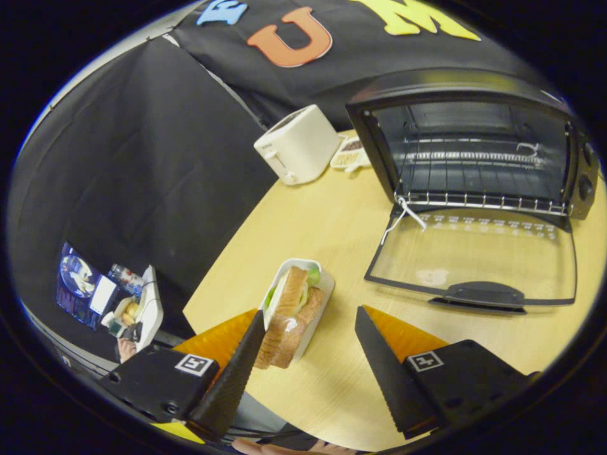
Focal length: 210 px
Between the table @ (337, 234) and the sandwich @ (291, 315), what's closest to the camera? Looks like the sandwich.
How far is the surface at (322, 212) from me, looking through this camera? The camera is 39.8 cm from the surface at (322, 212).
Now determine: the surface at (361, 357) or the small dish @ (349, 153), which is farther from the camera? The small dish @ (349, 153) is more distant.
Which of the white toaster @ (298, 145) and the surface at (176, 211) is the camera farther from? I'd go with the surface at (176, 211).
